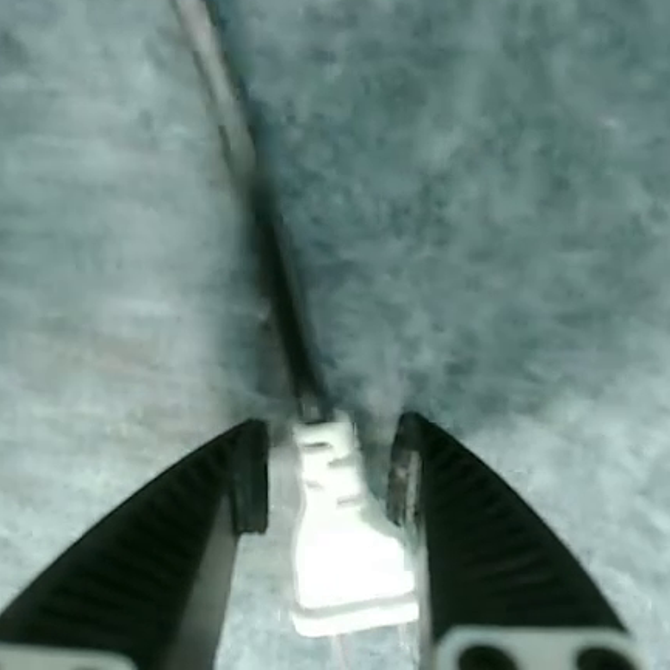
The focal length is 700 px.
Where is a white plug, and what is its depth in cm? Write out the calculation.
Position in the image: (355, 573)
Endpoints: (355, 430), (355, 630)
Span in the image = 630 - 430 = 200 px
Real span: about 3.2 cm
Distance from the camera = focal length * real span / span in the image = 700 * 3.2 / 200 = 11.2 cm
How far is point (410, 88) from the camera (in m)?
0.098
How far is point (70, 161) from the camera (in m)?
0.097
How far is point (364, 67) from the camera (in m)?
0.096
